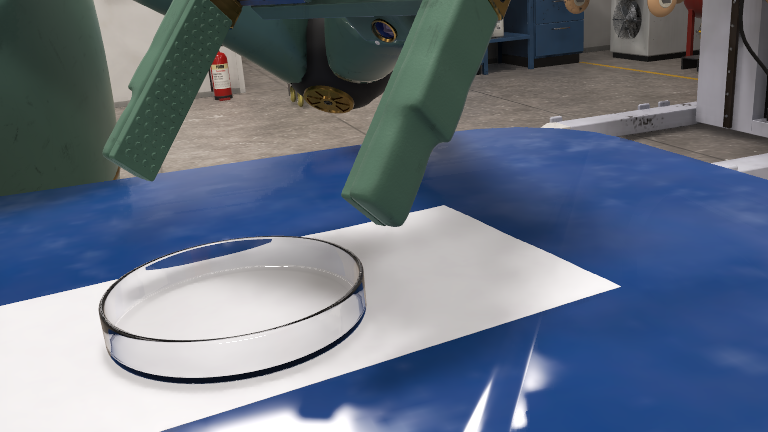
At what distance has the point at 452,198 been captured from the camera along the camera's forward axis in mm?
368

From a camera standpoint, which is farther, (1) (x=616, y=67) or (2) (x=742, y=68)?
(1) (x=616, y=67)

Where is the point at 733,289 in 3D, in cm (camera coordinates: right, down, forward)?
(11.8, 2.5, 24.6)

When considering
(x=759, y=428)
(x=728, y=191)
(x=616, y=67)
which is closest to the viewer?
(x=759, y=428)

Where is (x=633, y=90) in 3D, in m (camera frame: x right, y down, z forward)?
(1.752, -0.881, 5.125)

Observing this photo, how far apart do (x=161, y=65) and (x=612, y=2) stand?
23.274 feet

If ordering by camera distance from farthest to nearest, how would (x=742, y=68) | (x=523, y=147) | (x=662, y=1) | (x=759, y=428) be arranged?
(x=742, y=68), (x=662, y=1), (x=523, y=147), (x=759, y=428)

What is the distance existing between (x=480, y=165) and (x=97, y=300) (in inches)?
9.08

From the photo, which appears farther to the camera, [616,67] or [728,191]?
[616,67]

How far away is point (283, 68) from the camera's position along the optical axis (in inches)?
20.83

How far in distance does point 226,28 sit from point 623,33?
22.508ft

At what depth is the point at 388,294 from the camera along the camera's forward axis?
26.2 cm

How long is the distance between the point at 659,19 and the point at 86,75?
21.363 ft

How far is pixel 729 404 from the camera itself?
7.25 inches

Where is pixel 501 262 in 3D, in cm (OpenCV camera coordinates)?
(4.5, 1.8, 28.2)

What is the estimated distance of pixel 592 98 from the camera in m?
4.946

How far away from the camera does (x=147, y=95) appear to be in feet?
0.901

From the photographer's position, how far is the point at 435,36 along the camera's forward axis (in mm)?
206

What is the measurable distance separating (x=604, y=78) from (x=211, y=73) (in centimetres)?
319.1

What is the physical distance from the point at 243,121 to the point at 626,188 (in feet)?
16.075

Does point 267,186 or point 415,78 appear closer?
point 415,78

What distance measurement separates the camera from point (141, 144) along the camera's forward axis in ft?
0.902

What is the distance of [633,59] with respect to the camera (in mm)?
6625
